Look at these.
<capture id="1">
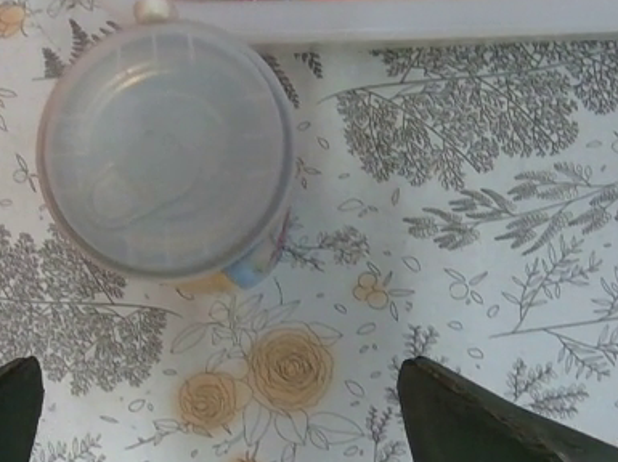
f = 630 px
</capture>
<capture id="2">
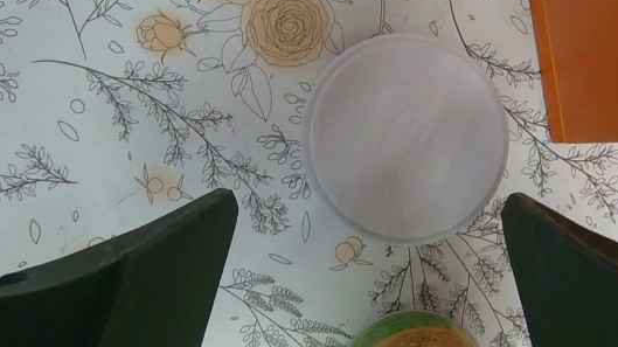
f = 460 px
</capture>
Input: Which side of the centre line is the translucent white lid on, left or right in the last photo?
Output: right
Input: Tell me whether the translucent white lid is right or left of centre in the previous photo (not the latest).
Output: left
